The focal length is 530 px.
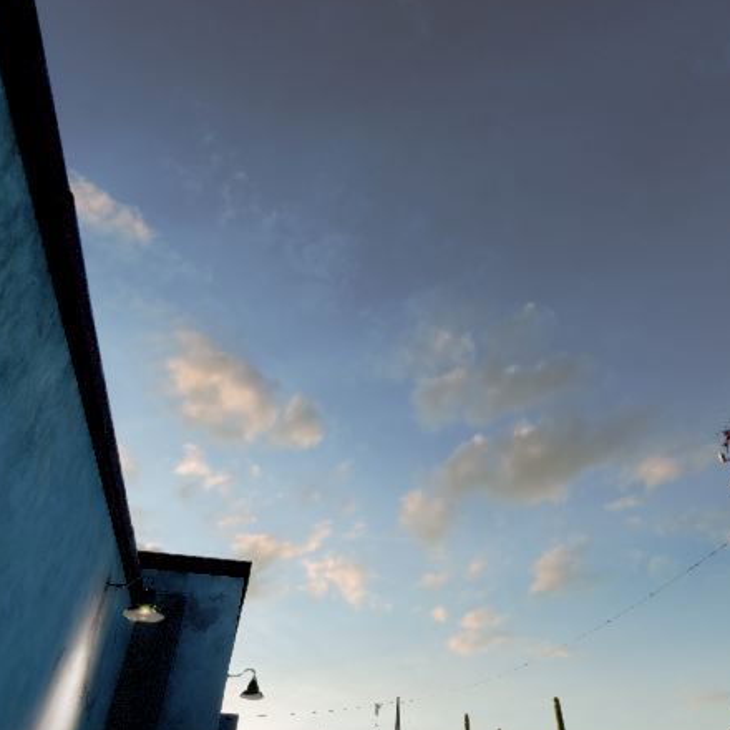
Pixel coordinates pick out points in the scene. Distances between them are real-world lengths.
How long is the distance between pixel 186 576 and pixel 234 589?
34.1 inches

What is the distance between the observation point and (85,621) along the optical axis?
5.97 metres

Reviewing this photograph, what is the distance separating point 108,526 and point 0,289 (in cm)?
403

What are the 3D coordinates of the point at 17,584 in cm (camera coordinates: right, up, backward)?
(-243, -151, -393)

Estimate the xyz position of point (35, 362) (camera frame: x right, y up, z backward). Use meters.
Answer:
(-2.09, 0.04, -3.44)

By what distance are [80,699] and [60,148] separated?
20.6 feet

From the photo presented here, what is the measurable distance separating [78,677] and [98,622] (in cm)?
56

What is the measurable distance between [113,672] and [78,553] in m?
4.02

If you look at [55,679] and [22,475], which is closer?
[22,475]

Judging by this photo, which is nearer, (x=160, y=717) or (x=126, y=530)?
(x=126, y=530)

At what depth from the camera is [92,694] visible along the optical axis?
701cm

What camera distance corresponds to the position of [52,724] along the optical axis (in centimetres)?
553

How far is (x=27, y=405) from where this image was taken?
3464 millimetres

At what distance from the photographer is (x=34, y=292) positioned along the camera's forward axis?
3217 mm

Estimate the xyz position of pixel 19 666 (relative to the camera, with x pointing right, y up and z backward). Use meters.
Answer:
(-2.62, -2.25, -4.30)

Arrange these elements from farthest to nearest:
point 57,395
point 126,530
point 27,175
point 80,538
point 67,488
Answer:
point 126,530
point 80,538
point 67,488
point 57,395
point 27,175

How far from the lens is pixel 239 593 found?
9736 millimetres

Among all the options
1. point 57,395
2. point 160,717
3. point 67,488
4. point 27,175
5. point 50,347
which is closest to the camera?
point 27,175

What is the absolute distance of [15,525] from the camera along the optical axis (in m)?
3.69

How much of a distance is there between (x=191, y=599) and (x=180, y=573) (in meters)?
0.50

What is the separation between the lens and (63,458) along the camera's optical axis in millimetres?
4303

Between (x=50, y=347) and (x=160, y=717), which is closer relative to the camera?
(x=50, y=347)

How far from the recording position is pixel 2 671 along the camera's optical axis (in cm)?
400
